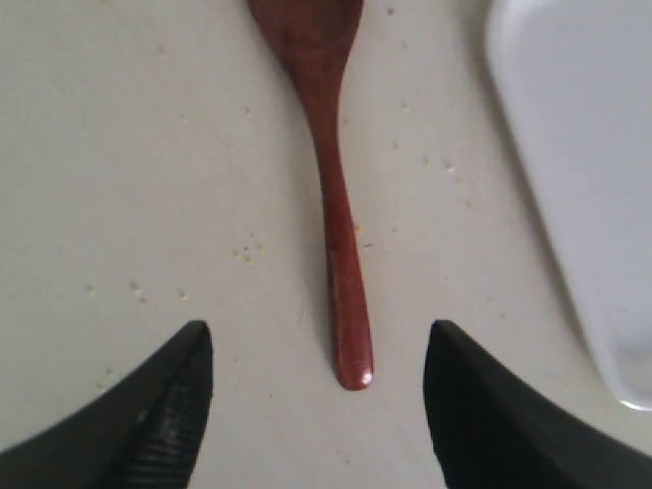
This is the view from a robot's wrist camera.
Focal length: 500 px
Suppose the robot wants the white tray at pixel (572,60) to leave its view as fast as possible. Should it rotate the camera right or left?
left
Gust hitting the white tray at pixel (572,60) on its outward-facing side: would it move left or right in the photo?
left
